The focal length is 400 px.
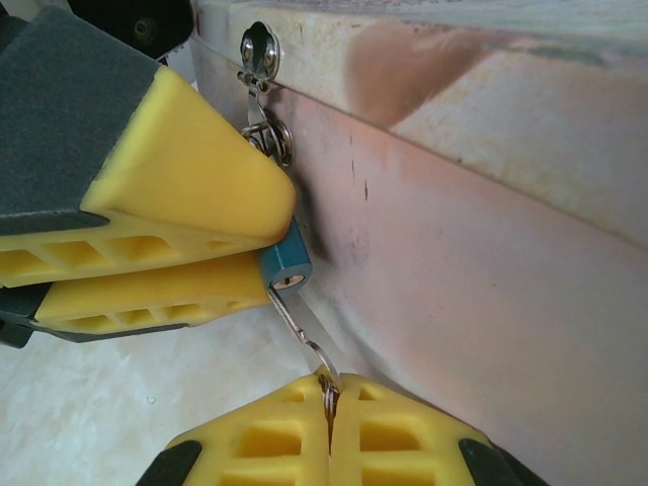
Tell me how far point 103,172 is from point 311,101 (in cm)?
4.2

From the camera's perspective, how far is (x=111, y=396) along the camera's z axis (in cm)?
23.6

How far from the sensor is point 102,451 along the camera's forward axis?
0.691ft

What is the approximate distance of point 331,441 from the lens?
0.07 meters

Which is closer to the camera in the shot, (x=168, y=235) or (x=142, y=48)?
(x=168, y=235)

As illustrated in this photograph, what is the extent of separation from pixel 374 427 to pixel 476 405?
1.8cm

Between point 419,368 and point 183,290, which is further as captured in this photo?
point 183,290

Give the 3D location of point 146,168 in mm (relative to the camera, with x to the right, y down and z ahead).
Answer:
(-31, -14, 70)

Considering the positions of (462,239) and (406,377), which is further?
(406,377)

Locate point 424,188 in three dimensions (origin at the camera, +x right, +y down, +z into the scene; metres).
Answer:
(0.015, -0.009, 0.061)

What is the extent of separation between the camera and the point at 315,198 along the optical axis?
0.316 feet

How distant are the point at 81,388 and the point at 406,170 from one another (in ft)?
0.89

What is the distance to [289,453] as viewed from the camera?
0.238 ft

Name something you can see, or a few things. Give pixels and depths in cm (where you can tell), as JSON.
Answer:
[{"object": "tiny teal-bodied padlock", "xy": [287, 261], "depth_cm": 9.0}, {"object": "thin grey metal key", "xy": [291, 318]}, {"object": "pink illustrated rectangular tin box", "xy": [486, 304], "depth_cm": 5.7}]

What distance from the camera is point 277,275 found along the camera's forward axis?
0.09 metres

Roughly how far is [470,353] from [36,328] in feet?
0.37

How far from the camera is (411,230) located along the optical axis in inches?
2.65

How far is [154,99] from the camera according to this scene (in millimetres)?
75
